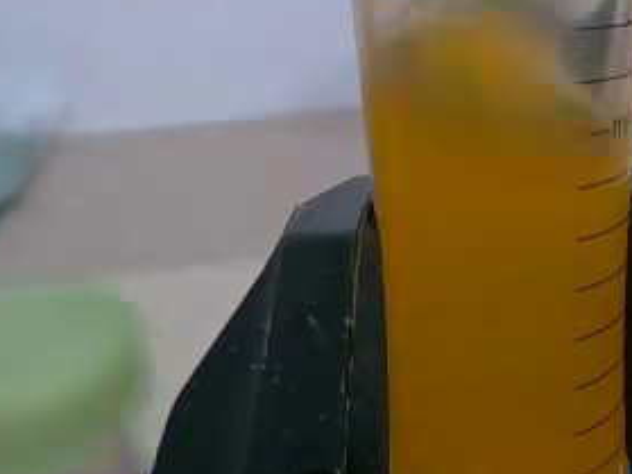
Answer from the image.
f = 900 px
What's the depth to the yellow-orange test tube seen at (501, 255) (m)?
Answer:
0.076 m
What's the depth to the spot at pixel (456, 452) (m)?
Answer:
0.085 m
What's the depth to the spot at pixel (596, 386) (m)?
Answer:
0.081 m
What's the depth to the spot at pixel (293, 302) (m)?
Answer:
0.070 m
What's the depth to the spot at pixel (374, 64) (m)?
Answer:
0.077 m
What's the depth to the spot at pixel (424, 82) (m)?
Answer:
0.073 m
